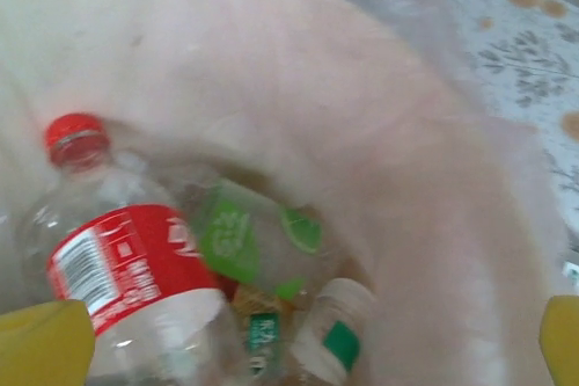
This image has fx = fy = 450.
**Question:** Tell me whether the crushed green-labelled bottle at pixel 240,240 is left or right of the red-capped bottle at pixel 124,270 in the image.
**Answer:** right

**Question:** The red-capped bottle at pixel 124,270 is where the crushed green-labelled bottle at pixel 240,240 needs to go. Does it have to move closer to the camera or farther from the camera?
**Answer:** closer

